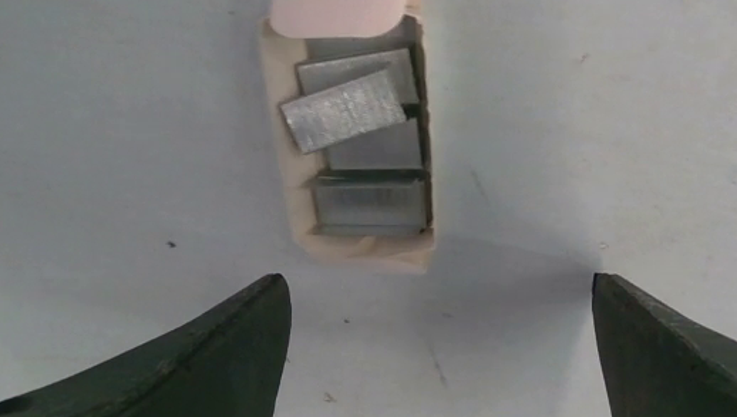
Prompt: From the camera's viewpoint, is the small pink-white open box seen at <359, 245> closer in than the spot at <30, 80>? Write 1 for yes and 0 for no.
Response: 1

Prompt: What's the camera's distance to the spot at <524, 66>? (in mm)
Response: about 132 mm

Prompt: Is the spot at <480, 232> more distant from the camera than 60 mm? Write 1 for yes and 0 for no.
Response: 1

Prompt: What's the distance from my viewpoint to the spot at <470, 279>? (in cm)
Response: about 15.9 cm

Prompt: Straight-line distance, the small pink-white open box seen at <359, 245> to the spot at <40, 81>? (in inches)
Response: about 3.8 in

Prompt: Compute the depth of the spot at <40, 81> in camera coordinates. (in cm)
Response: about 17.2 cm

